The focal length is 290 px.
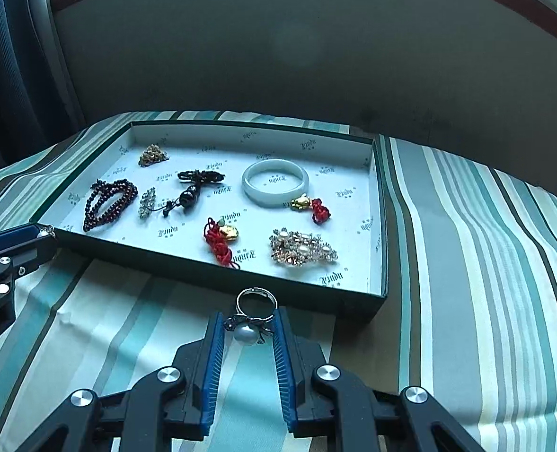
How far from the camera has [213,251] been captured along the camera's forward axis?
241mm

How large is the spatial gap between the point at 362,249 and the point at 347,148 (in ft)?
0.47

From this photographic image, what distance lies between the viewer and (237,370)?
17.1cm

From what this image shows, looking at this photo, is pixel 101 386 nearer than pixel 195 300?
Yes

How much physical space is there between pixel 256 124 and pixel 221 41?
427 millimetres

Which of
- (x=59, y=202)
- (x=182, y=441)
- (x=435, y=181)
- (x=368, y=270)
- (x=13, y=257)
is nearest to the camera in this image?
(x=13, y=257)

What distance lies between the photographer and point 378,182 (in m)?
0.27

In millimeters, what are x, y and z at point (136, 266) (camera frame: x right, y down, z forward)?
(-118, 33, 220)

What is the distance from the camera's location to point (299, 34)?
55.8 cm

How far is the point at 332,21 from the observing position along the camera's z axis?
1.708ft

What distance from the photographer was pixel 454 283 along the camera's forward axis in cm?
22.3

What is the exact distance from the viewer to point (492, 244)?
0.850 feet

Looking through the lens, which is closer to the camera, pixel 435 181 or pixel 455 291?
pixel 455 291

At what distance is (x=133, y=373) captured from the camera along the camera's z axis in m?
0.16

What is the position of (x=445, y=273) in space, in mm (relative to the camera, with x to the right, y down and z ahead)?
(154, 40, 231)

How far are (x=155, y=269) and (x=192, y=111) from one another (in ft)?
1.28

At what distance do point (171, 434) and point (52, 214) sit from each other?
0.30 m

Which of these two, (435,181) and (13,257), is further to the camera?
(435,181)

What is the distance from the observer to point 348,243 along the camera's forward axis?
252 millimetres

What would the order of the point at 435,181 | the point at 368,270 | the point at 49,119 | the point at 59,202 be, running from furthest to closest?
1. the point at 49,119
2. the point at 435,181
3. the point at 59,202
4. the point at 368,270

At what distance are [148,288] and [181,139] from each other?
0.761ft

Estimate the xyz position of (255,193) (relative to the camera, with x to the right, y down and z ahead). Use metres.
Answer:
(-0.023, -0.033, 0.286)

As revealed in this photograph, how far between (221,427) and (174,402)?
0.11 metres
